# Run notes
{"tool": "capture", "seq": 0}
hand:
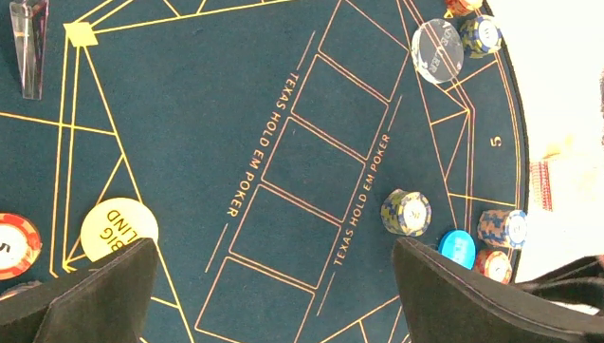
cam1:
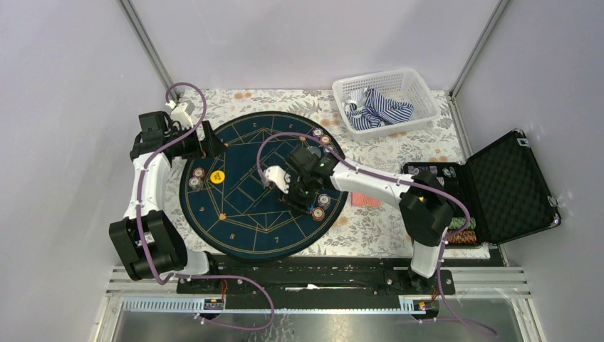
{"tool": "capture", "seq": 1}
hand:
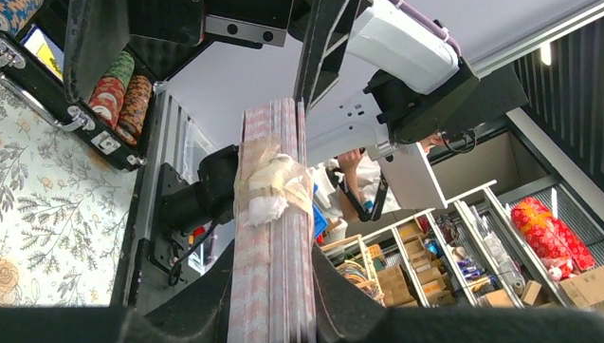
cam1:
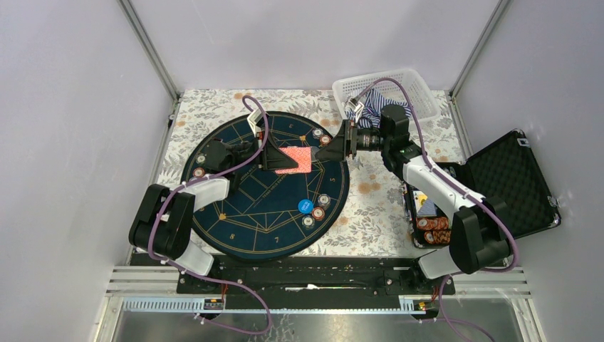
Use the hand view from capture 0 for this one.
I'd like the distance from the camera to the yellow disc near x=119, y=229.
272 millimetres.
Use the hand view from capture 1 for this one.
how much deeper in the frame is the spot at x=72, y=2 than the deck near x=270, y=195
59 millimetres.
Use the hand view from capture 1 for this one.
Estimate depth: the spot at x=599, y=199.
3849 millimetres.
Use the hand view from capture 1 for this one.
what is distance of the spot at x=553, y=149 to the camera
4265 millimetres.
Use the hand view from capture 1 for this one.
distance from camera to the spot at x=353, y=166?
1643 millimetres.
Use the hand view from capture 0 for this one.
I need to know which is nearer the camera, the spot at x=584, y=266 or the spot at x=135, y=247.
The spot at x=135, y=247.
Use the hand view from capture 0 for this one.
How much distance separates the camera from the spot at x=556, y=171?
525 millimetres.
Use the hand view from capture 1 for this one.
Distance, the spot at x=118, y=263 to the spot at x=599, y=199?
4497 millimetres.
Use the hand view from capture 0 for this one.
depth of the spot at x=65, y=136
265 millimetres.
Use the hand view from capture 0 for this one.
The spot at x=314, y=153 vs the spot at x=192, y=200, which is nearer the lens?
The spot at x=192, y=200.
